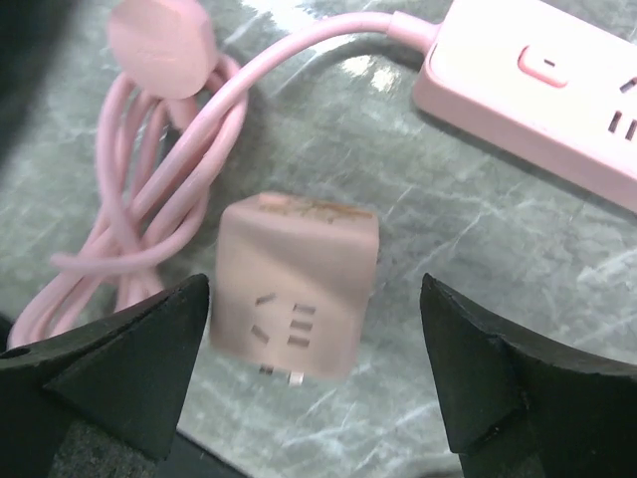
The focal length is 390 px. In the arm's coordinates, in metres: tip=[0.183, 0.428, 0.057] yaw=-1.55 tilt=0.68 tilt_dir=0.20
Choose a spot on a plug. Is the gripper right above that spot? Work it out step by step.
Plug: at (297, 256)
Going straight down, the gripper lands at: (311, 285)
Gap right in the image ≈ -0.002 m
Gap up in the image ≈ 0.017 m
Image right, in the arm's axes = (cos(yaw), sin(yaw)) = (cos(-1.55), sin(-1.55)) = (0.021, -1.000)
Image up, in the arm's axes = (-sin(yaw), cos(yaw)) = (1.000, 0.021)
Move = gap right × image right + gap up × image up = -0.002 × (0.021, -1.000) + 0.017 × (1.000, 0.021) = (0.017, 0.002) m
Goal = tip + move = (0.183, 0.428) + (0.017, 0.002) = (0.200, 0.430) m
Distance to move = √(0.017² + 0.002²) = 0.017 m
Lined up (within 0.02 m)? 0.017 < 0.02, so yes
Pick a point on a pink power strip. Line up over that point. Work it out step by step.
Pink power strip: at (521, 74)
Going straight down, the gripper lands at: (311, 285)
Gap right in the image ≈ 0.072 m
Gap up in the image ≈ 0.077 m
Image right, in the arm's axes = (cos(yaw), sin(yaw)) = (cos(-1.55), sin(-1.55)) = (0.021, -1.000)
Image up, in the arm's axes = (-sin(yaw), cos(yaw)) = (1.000, 0.021)
Move = gap right × image right + gap up × image up = 0.072 × (0.021, -1.000) + 0.077 × (1.000, 0.021) = (0.079, -0.070) m
Goal = tip + move = (0.183, 0.428) + (0.079, -0.070) = (0.262, 0.358) m
Distance to move = √(0.079² + (-0.070)²) = 0.106 m
Already lined up (within 0.02 m)? 0.106 ≥ 0.02, so no
